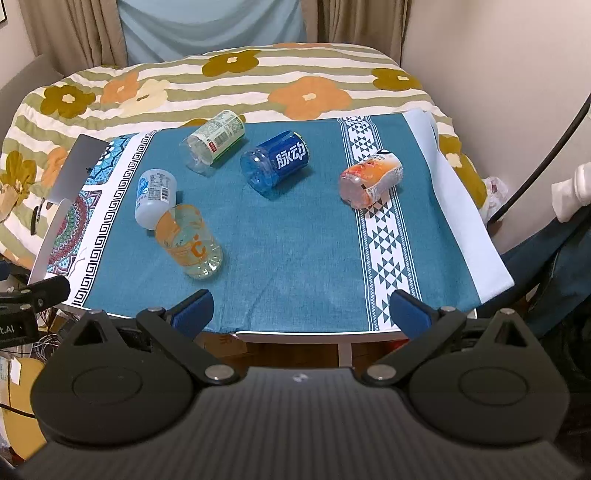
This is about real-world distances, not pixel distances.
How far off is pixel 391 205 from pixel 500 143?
66.2 centimetres

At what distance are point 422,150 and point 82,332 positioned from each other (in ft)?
1.717

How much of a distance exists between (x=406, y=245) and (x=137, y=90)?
4.162ft

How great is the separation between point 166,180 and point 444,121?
2.605 ft

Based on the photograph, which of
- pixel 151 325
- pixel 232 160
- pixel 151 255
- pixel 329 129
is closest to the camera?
pixel 151 325

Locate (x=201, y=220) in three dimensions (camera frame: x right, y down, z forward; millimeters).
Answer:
(-107, -7, 289)

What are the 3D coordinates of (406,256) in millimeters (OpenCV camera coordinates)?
(142, 39, 346)

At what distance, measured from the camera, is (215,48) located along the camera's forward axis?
1.364 m

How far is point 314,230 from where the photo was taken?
1.221ft

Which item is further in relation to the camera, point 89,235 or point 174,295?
point 89,235

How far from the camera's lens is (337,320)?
0.303 metres

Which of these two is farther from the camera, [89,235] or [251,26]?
[251,26]

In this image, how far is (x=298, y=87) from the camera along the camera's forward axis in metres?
0.920

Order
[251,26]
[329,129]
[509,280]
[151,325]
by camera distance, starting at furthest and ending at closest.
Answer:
[251,26], [329,129], [509,280], [151,325]

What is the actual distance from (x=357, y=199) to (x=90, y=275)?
1.370 ft

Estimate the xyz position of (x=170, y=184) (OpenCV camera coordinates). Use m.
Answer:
(-0.189, -0.063, 0.373)

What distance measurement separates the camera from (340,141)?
0.474 m

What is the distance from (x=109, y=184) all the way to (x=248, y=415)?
1.772 ft

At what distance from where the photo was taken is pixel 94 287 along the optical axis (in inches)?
12.63

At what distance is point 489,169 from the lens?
788mm

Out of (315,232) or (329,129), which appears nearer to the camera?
(315,232)

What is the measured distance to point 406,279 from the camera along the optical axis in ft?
1.077

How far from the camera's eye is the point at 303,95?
2.925ft
